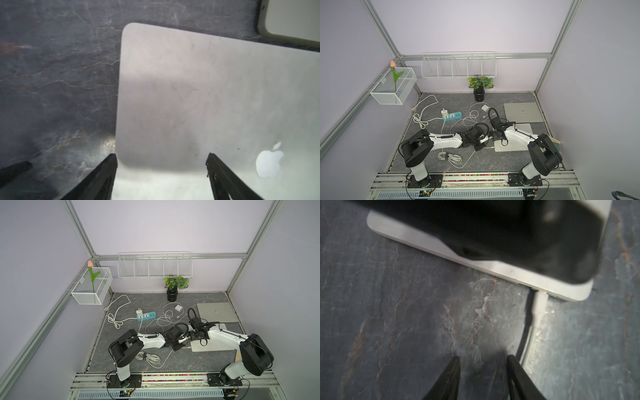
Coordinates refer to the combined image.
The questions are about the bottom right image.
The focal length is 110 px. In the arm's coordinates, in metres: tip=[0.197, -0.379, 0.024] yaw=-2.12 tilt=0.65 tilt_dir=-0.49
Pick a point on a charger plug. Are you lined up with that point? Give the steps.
Charger plug: pixel (540, 302)
Spot straight below the gripper: (481, 359)
Offset right in the picture ≈ 0.053 m
Offset up in the picture ≈ 0.046 m
Picture right, in the arm's axes = (cos(yaw), sin(yaw)) = (cos(-2.12), sin(-2.12)) = (-0.522, -0.853)
Picture up, in the arm's axes = (-sin(yaw), cos(yaw)) = (0.853, -0.522)
Move = offset right × picture right + offset up × picture up = 0.053 × (-0.522, -0.853) + 0.046 × (0.853, -0.522) = (0.012, -0.069) m
New position = tip + move = (0.197, -0.379) + (0.012, -0.069) = (0.209, -0.448) m
Distance to move = √(0.012² + (-0.069)²) = 0.070 m
Lined up (within 0.02 m)? 0.070 ≥ 0.02, so no
